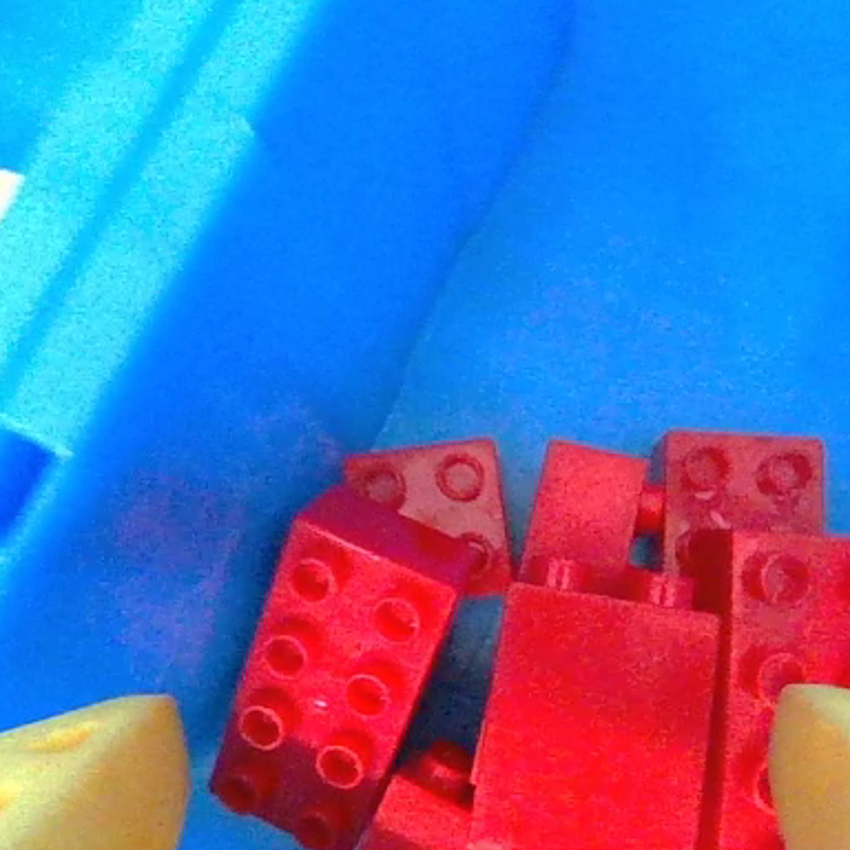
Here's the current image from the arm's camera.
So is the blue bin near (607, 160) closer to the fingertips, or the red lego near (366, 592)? red lego
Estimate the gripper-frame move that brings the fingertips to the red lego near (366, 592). left by 0.019 m; down by 0.022 m; forward by 0.054 m
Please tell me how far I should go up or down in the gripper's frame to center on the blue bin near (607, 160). up by 0.037 m
